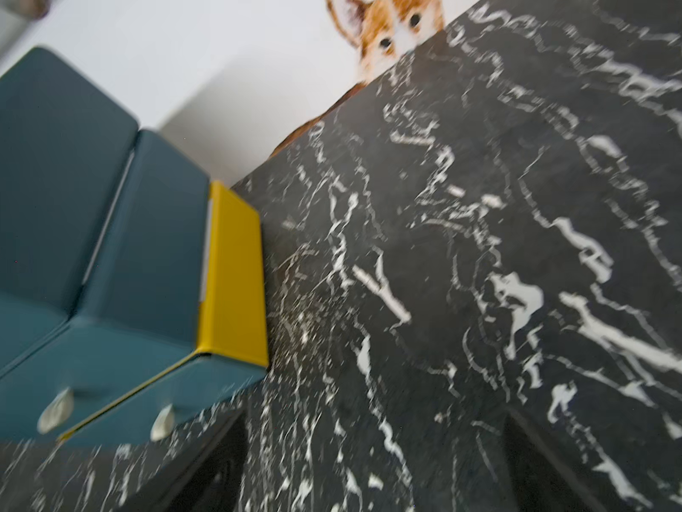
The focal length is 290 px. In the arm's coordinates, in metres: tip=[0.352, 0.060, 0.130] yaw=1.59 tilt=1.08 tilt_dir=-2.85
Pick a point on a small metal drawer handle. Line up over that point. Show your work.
Small metal drawer handle: at (164, 422)
Going straight down, the gripper lands at: (459, 436)
Offset right in the picture ≈ -0.248 m
Offset up in the picture ≈ 0.010 m
Picture right, in the arm's axes = (cos(yaw), sin(yaw)) = (cos(1.59), sin(1.59)) = (-0.019, 1.000)
Picture up, in the arm's axes = (-sin(yaw), cos(yaw)) = (-1.000, -0.019)
Move = offset right × picture right + offset up × picture up = -0.248 × (-0.019, 1.000) + 0.010 × (-1.000, -0.019) = (-0.005, -0.248) m
New position = tip + move = (0.352, 0.060) + (-0.005, -0.248) = (0.347, -0.188) m
Distance to move = √((-0.005)² + (-0.248)²) = 0.248 m
Lined up to begin with (within 0.02 m)? 0.248 ≥ 0.02, so no
